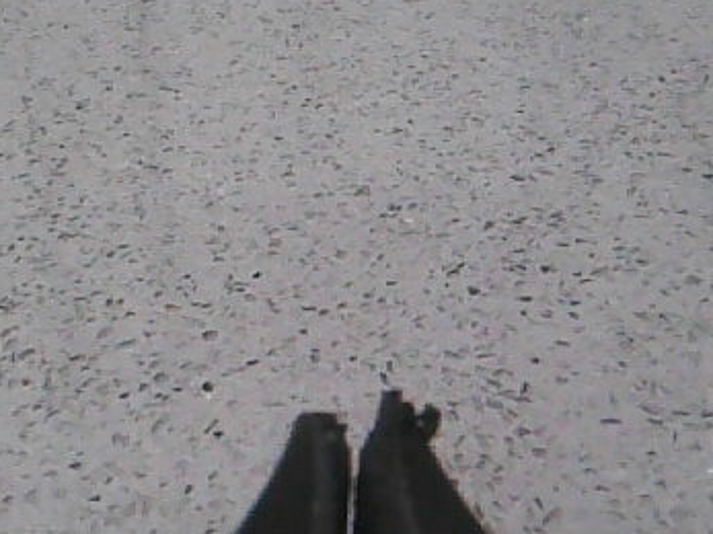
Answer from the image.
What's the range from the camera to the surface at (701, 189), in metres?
0.235
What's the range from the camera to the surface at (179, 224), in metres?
0.224
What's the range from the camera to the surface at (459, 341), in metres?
0.194
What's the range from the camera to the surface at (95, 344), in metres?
0.194
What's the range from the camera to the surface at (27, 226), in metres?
0.223
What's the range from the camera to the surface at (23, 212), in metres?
0.227
